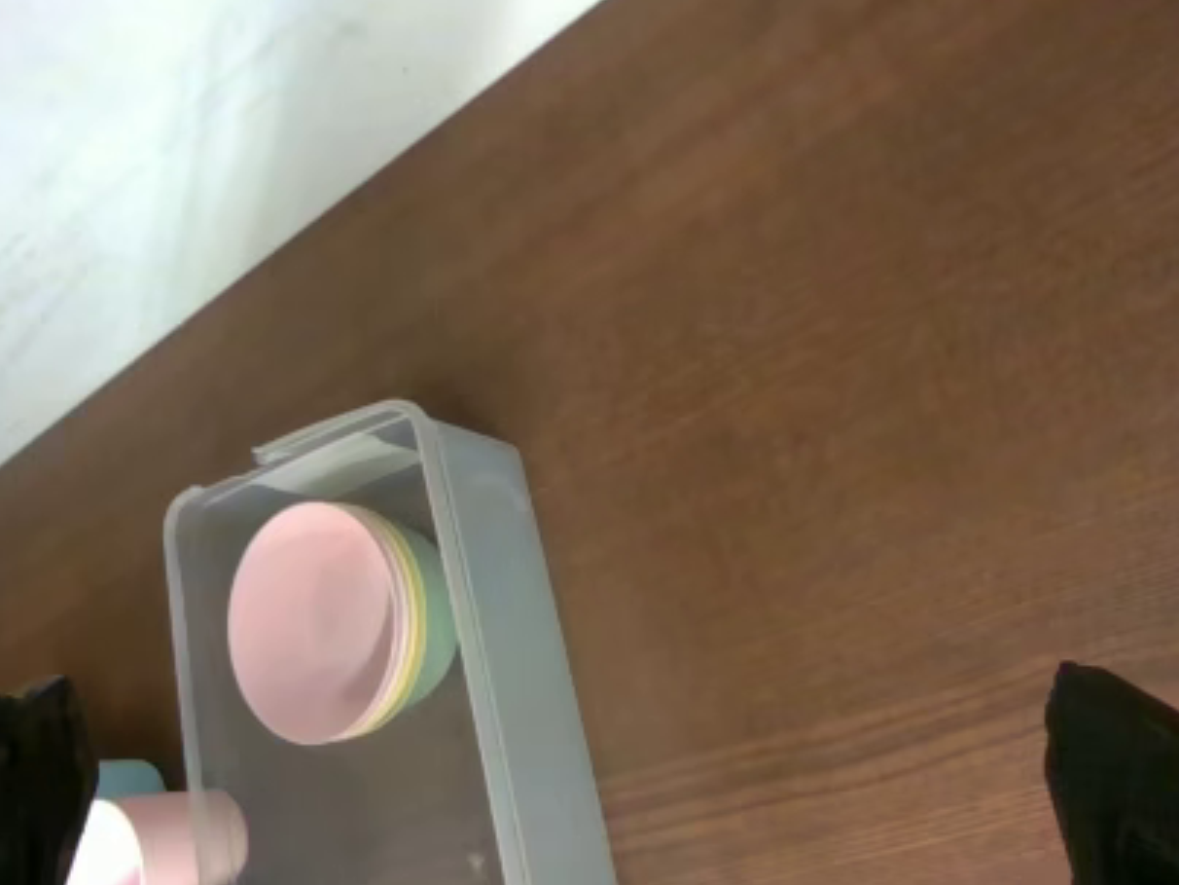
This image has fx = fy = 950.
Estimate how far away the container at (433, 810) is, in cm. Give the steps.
Actual size ≈ 20.3 cm
Edge pixels: (179, 695), (561, 646)
Size in pixels = √((561 − 179)² + (695 − 646)²) = 385 px
Depth = focal length × actual size ÷ size in pixels = 950 × 20.3 ÷ 385 = 50.1 cm
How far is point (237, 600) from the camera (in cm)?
51.2
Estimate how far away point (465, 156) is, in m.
0.569
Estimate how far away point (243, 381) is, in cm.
64.6
